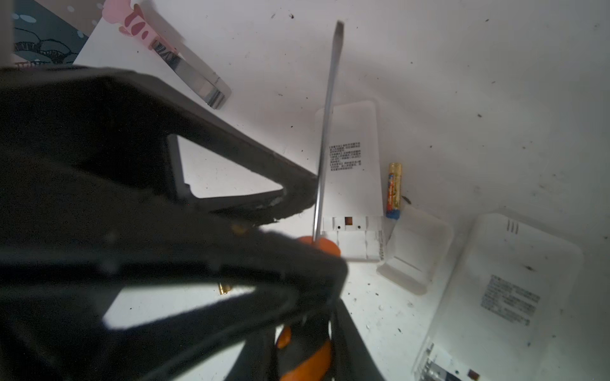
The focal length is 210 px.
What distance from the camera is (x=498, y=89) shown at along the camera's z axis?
0.168 m

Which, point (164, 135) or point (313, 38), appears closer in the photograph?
point (164, 135)

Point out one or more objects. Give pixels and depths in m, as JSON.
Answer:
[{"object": "loose white battery cover", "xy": [415, 251], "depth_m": 0.167}]

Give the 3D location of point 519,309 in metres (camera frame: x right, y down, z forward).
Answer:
(0.133, 0.071, 0.133)

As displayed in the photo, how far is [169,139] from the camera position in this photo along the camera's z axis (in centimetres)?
8.0

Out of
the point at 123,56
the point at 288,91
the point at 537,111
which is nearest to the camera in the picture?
the point at 537,111

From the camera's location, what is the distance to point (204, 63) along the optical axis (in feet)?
0.870

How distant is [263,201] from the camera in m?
0.095

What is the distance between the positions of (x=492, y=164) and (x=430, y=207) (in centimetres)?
5.4

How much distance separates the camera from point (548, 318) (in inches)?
5.05

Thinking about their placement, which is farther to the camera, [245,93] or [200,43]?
[200,43]

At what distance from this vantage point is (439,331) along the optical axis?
14.6cm

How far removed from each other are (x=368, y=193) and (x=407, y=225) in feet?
0.134

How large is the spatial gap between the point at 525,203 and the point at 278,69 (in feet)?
0.791

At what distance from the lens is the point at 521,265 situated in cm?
13.5

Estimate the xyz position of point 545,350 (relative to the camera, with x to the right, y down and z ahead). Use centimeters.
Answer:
(14.5, 9.2, 12.8)

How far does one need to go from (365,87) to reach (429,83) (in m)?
0.053

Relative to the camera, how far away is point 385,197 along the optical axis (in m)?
0.178
